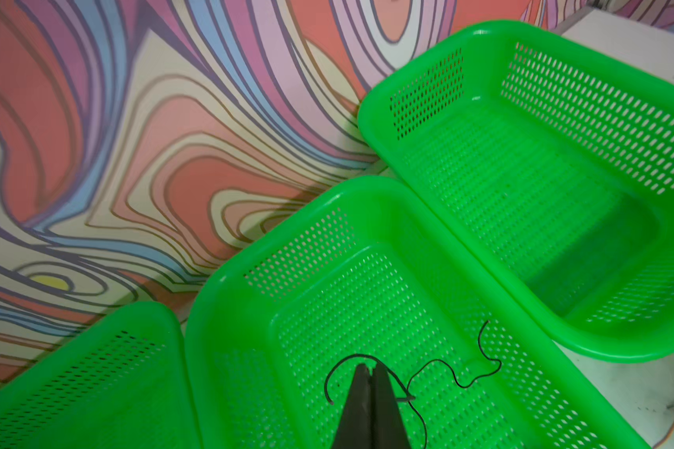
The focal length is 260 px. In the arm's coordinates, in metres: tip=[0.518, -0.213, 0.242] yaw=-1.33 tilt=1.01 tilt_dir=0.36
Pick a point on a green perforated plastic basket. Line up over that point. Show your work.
Green perforated plastic basket: at (576, 165)
Spot straight below the gripper: (406, 393)
Error right in the image ≈ 0.249 m
Error up in the image ≈ 0.242 m
Image right, in the arm's axes = (cos(yaw), sin(yaw)) = (cos(-1.33), sin(-1.33)) = (0.238, -0.971)
Image up, in the arm's axes = (-sin(yaw), cos(yaw)) = (0.971, 0.238)
Move = error right * image right + error up * image up = 0.249 * (0.238, -0.971) + 0.242 * (0.971, 0.238) = (0.294, -0.184) m
New position = tip + move = (0.518, -0.213) + (0.294, -0.184) = (0.812, -0.397) m
Length of the move = sqrt(0.294^2 + (-0.184)^2) = 0.347 m
Lined up before moving (within 0.02 m)? 0.347 >= 0.02, so no
